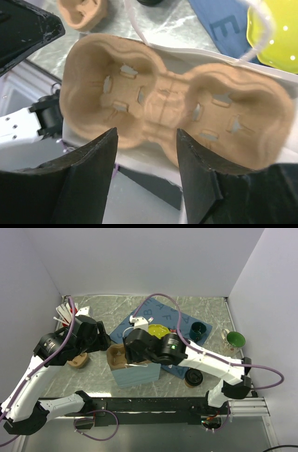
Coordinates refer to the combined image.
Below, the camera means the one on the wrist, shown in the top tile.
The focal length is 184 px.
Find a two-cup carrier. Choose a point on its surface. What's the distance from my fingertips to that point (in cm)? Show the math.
Where the fingertips would meet: pixel (146, 133), depth ~ 14.9 cm
Two-cup carrier: pixel (172, 98), depth ~ 16.9 cm
Forward = object depth - fingertip depth = 16.9 - 14.9 = 2.0 cm
Right of the fingertips ~ 2.4 cm
Down from the fingertips ~ -3.0 cm
Total distance = sqrt(forward**2 + right**2 + down**2) = sqrt(2.0**2 + 2.4**2 + (-3.0)**2) = 4.3 cm
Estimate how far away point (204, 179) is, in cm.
6.6
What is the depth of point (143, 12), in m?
0.430
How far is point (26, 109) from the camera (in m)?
0.343
